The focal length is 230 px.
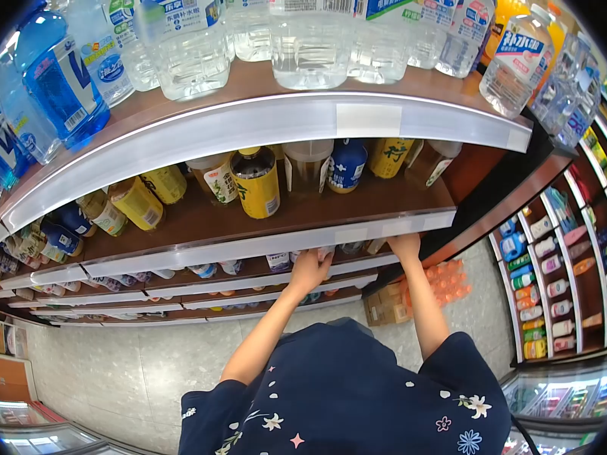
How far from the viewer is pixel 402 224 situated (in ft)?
1.448

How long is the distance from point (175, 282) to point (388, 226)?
68.5 centimetres

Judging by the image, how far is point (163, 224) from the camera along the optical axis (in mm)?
426

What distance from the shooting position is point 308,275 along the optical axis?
0.459 m

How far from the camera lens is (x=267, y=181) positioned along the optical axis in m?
0.327

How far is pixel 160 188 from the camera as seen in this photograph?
14.46 inches

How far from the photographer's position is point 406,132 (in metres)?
0.195

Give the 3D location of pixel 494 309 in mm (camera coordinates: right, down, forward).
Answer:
(1751, 705, 1481)

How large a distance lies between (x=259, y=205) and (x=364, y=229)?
0.674ft

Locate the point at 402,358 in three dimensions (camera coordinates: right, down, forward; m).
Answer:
(0.706, 0.907, 1.330)

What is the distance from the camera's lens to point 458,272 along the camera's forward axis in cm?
82.9

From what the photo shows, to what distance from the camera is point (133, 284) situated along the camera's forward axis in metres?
0.641

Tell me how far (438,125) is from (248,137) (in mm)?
187

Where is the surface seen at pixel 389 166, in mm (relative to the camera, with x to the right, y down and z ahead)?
(167, -119, 420)

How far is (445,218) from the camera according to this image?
1.492 ft

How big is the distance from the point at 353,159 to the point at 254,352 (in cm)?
36.6

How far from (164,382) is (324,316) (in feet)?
4.264
